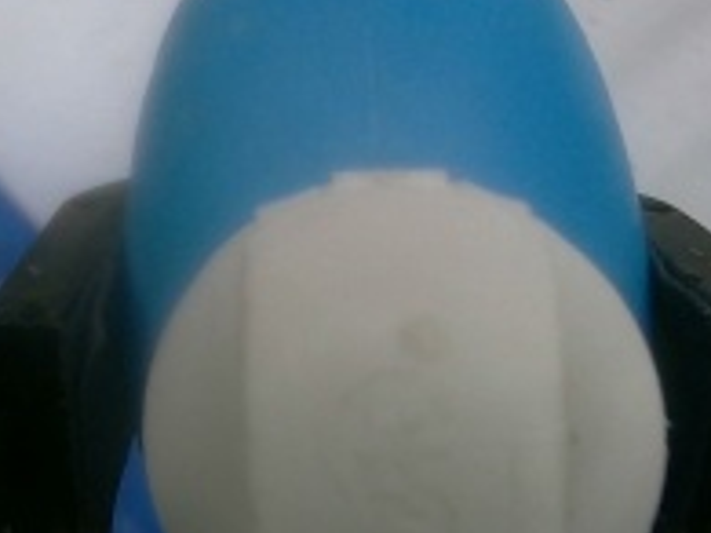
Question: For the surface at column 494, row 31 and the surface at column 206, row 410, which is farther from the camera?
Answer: surface at column 494, row 31

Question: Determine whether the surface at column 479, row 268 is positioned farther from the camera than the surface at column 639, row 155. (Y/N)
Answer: N

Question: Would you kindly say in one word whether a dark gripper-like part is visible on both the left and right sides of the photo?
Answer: Yes

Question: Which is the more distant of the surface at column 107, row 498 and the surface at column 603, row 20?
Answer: surface at column 603, row 20

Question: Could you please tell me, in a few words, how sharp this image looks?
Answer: Blurry and low in detail.

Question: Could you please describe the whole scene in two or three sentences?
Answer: A smooth, rounded blue object with a large off-white, round-edged part fills most of the view. Dark, chunky parts that look like gripper jaws sit on either side of it. The background is pale, with some blue at the left edge and the lower left.

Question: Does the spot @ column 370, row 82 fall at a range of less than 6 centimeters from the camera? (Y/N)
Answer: N

